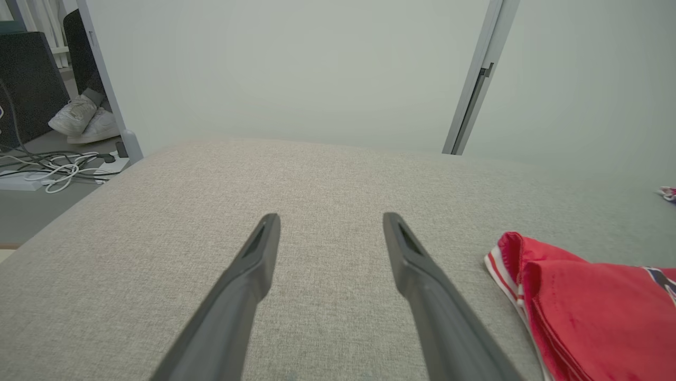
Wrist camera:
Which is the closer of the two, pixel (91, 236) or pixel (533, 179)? pixel (91, 236)
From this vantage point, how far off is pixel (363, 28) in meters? 0.603 m
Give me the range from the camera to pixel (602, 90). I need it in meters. 0.643 m
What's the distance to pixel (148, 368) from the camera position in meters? 0.158 m
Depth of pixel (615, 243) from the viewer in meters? 0.273 m
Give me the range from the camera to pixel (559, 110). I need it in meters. 0.681 m
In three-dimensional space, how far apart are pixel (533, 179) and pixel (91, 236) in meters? 0.569 m
